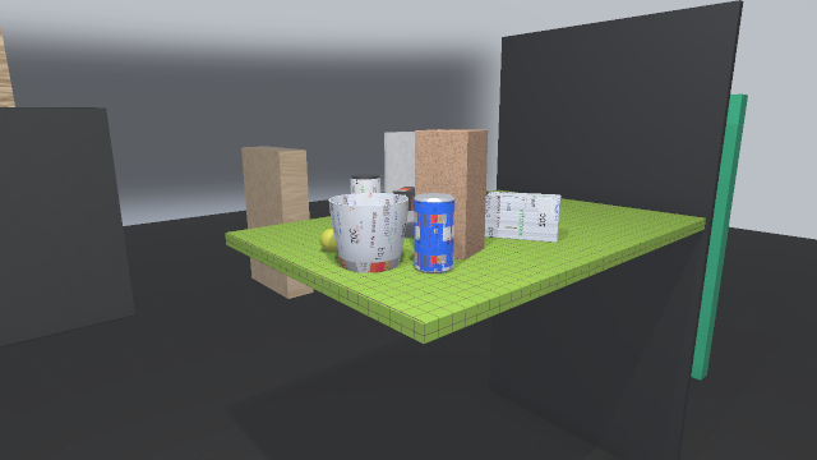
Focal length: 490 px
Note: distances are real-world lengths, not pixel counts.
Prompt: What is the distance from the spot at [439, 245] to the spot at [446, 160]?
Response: 16cm.

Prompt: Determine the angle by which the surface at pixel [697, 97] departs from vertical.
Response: 0°.

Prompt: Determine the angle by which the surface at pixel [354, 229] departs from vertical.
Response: 7°.

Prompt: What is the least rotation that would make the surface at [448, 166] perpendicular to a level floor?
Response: 0°.

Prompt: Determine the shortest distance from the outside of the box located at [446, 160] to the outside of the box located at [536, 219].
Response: 9cm.

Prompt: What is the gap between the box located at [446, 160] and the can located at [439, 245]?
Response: 3cm.

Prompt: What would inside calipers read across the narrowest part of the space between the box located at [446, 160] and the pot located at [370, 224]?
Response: 4cm.

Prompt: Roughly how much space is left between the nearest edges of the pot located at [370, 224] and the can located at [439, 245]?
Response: 1cm.

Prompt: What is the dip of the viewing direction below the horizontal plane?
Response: 13°.

